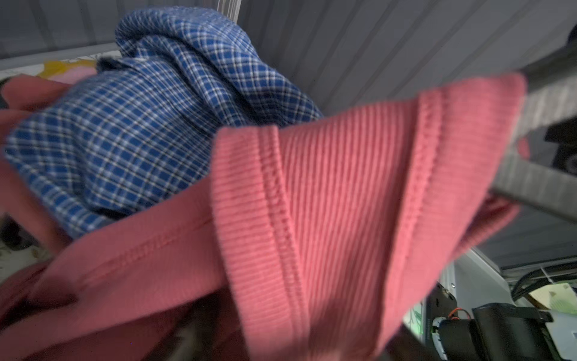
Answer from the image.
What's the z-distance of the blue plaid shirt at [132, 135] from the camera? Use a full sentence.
Measured from the camera, the blue plaid shirt at [132, 135] is 8.4 cm away.
